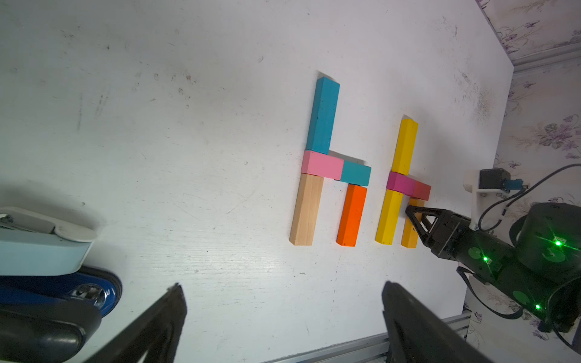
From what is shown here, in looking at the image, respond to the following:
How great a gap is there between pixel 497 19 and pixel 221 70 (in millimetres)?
753

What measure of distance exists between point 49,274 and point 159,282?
83 millimetres

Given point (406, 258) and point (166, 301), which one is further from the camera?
point (406, 258)

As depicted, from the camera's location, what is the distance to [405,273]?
16.76 inches

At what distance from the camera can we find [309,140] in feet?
0.879

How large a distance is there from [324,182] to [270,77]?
0.148 metres

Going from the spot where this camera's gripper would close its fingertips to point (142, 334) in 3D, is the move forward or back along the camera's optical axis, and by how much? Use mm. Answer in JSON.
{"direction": "back", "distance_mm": 27}

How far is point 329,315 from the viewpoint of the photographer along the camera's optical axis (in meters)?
0.330

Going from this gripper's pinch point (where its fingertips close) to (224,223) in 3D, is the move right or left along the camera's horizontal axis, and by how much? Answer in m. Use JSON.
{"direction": "left", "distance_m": 0.072}

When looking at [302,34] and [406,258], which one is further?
[406,258]

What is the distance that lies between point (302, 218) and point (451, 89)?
1.427 feet

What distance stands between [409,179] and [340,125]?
17.8 cm

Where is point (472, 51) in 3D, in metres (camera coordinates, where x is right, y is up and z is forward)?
(0.422, 0.274, 0.463)

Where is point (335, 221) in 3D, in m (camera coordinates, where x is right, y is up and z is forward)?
(0.073, -0.061, 0.313)

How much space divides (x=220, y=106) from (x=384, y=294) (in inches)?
8.19

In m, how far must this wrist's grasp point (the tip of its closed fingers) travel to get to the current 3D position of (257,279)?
0.182

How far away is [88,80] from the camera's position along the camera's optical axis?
6.51 inches

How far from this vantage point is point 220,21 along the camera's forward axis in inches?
8.11

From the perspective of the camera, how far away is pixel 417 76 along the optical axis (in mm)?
371

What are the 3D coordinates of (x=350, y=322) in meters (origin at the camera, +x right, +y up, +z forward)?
(0.110, -0.236, 0.357)

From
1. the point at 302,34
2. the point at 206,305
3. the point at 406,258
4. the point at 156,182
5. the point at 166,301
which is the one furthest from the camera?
the point at 406,258

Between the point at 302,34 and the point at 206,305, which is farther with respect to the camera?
the point at 302,34

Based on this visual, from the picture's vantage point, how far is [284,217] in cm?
26.8

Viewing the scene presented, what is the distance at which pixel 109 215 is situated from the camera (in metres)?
0.181

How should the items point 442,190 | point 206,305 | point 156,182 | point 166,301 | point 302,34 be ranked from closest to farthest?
point 166,301 → point 156,182 → point 206,305 → point 302,34 → point 442,190

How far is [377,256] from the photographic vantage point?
14.67 inches

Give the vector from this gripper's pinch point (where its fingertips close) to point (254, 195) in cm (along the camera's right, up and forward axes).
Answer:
(-4.0, 3.3, 15.0)
